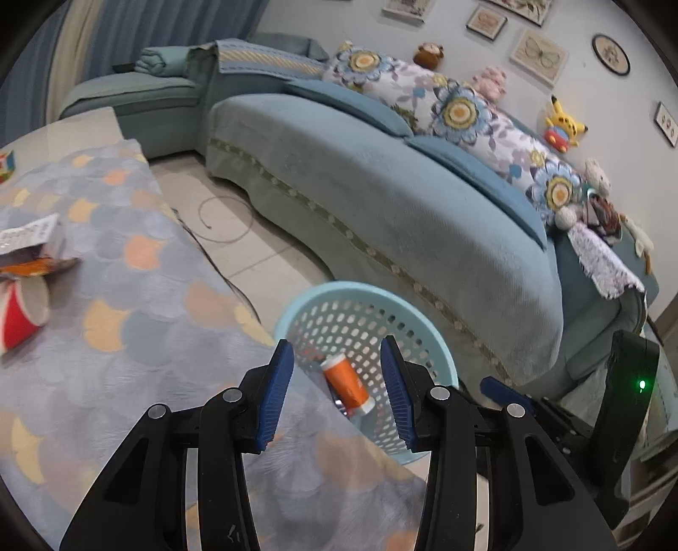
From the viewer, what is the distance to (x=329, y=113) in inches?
32.99

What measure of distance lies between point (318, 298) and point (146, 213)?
0.849 feet

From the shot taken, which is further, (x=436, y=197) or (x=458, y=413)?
(x=436, y=197)

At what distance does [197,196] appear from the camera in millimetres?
925

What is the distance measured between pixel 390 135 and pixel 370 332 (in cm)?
79.6

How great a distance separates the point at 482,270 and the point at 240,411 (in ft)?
2.085

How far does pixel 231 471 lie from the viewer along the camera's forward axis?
0.048 meters

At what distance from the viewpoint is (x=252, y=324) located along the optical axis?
21.7cm

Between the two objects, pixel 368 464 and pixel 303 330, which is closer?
pixel 368 464

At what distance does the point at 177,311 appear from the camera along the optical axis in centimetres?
18.7

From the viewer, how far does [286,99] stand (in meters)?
0.859

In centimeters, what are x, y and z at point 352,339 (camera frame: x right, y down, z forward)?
(2.4, 10.6, 46.9)

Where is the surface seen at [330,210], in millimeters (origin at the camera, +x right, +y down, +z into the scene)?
(-27, -208, 754)

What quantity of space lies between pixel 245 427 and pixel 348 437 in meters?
0.134

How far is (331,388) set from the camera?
0.457 meters

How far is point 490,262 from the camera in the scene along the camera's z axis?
559 millimetres

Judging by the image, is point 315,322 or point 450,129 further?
point 450,129

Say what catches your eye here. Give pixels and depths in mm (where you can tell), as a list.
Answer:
- orange bottle (345, 382): 444 mm
- red paper cup (21, 318)
- crumpled wrapper (30, 250)
- teal curved sofa (382, 204): 651 mm
